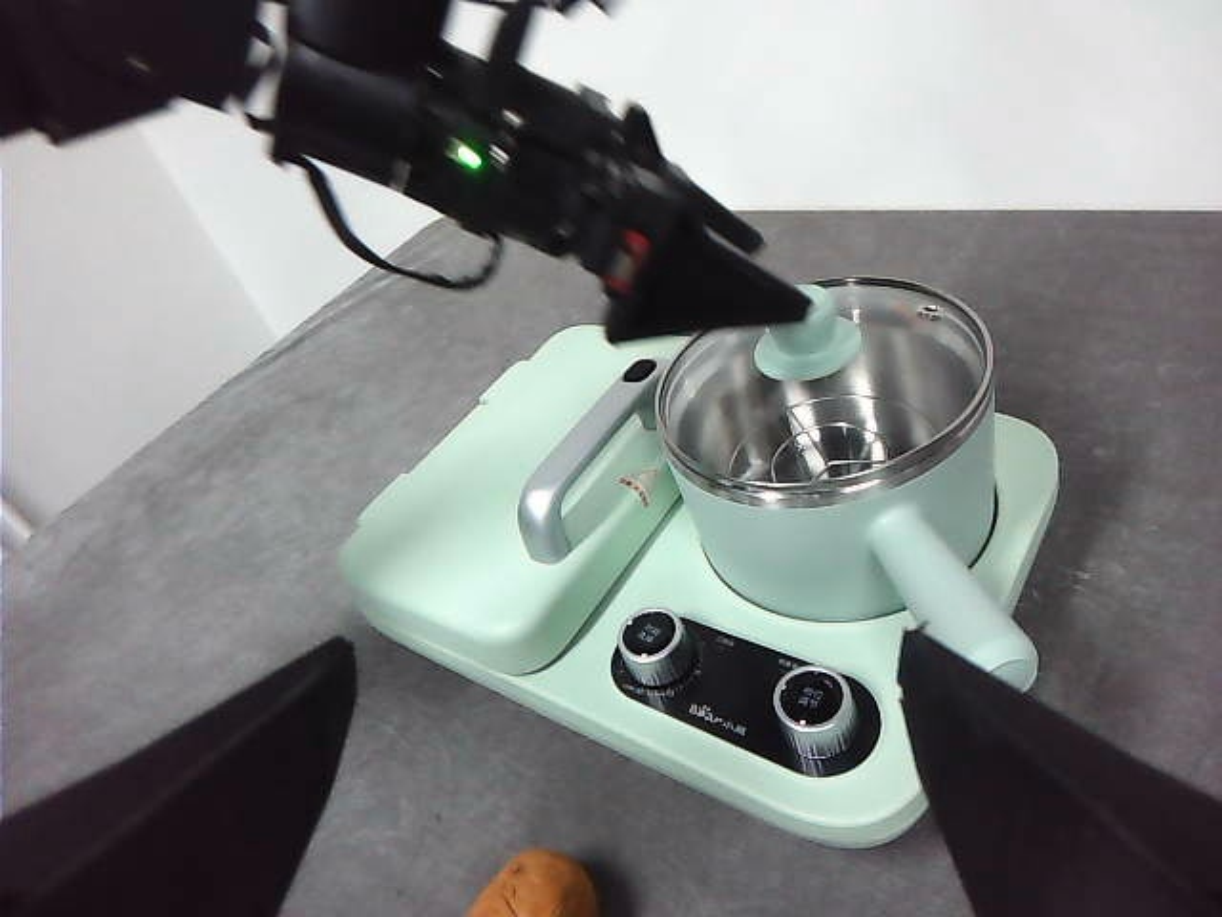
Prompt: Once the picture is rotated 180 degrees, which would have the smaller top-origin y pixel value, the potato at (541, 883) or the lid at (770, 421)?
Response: the potato

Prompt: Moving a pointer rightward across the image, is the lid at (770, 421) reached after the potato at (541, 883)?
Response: yes

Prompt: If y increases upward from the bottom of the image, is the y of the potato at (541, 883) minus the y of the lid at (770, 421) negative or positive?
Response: negative

